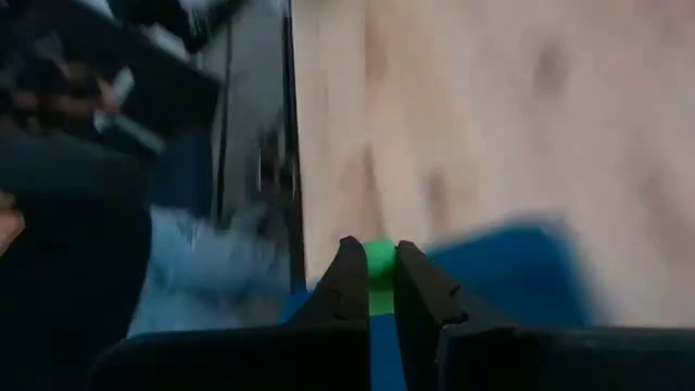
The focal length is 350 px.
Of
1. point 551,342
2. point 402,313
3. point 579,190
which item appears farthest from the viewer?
point 579,190

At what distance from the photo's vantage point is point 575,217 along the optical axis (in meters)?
0.210

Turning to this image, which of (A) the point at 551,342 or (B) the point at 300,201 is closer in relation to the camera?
(A) the point at 551,342

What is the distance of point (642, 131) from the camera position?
0.664 feet

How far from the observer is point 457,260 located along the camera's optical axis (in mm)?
194

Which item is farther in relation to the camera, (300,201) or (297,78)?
(297,78)

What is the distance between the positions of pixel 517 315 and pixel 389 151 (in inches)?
6.70

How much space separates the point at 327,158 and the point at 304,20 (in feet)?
0.809

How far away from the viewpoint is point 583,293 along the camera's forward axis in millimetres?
192

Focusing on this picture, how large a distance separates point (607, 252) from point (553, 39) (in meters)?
0.157

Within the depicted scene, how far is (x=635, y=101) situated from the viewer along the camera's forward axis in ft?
0.685

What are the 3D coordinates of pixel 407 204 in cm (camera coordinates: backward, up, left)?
(-29.0, -0.8, -4.4)

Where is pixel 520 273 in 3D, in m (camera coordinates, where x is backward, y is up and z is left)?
(-0.216, -0.048, -0.103)

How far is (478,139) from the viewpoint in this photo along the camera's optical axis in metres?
0.268

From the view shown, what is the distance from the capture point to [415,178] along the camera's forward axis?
294 mm

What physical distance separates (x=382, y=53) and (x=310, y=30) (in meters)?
0.161

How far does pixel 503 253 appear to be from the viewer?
0.190m
